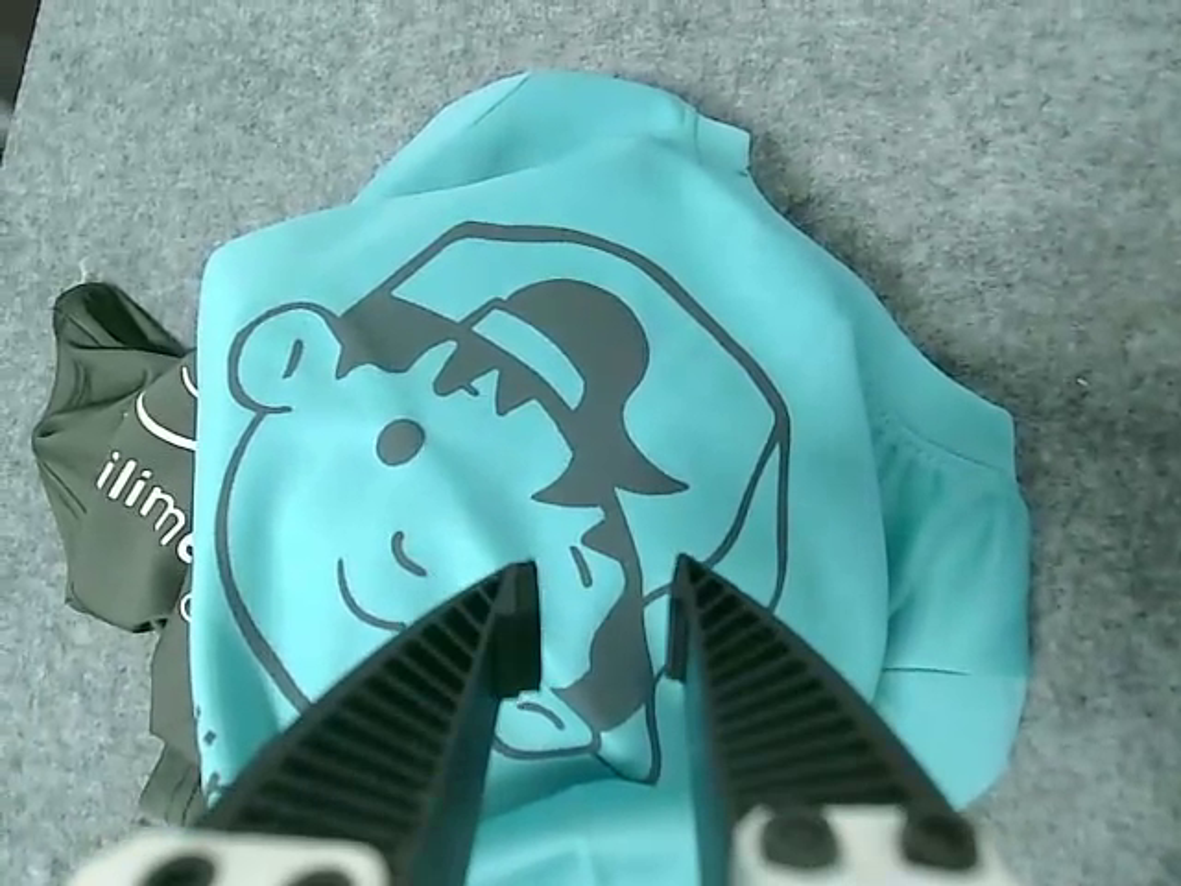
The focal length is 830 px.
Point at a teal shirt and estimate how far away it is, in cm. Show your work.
Pixel: (560, 349)
Edge pixels: (196, 478), (1013, 478)
Span in pixels = 1013 - 196 = 817 px
Physical span ≈ 19.9 cm
Distance = focal length * physical span / span in pixels = 830 * 19.9 / 817 = 20.2 cm
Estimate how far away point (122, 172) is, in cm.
35.9
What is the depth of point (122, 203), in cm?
35.7
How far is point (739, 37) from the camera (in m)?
0.29
